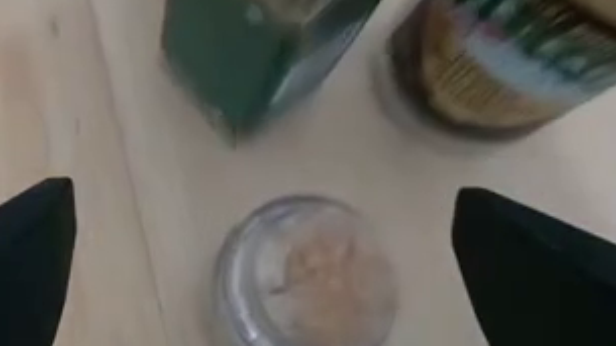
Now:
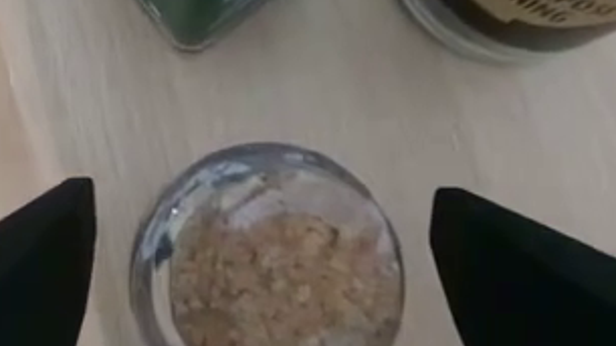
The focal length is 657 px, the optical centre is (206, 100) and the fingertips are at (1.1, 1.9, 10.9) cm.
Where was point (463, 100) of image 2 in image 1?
[436, 172]
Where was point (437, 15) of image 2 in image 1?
[415, 116]
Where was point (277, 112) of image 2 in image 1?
[301, 184]
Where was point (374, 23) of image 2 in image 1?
[368, 122]
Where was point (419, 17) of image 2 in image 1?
[401, 118]
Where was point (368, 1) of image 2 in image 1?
[363, 107]
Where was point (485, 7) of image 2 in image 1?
[448, 110]
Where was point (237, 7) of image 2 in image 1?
[274, 110]
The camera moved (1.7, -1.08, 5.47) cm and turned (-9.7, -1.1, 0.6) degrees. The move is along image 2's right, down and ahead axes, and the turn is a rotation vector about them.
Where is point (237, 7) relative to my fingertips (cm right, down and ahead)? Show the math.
In image 1: (274, 110)
Lens distortion: small
Without the rotation = (274, 110) rotated by (9.7, 1.1, -0.6) degrees = (287, -3)
Shift in x = 287 − 237 = 50 px
Pixels from centre = 287 − 206 = 81 px
Depth = (focal length × move right − pixels from centre × move ahead) / shift = (657 × 1.7 − 81 × 5.47) / 50 = (1116.9 − 443.07) / 50 = 673.83 / 50 = 13.5 cm
Right of the camera = (x − centre x) × depth / focal length = (237 − 206) × 13.5 / 657 = 0.6 cm
Down from the camera = (y − centre y) × depth / focal length = (7 − 100) × 13.5 / 657 = -1.9 cm
Offset = (right, down, depth) − fingertips = (0.6, -1.9, 13.5) − (1.1, 1.9, 10.9) = (-0.5, -3.8, 2.6) cm
Between the fingers? no
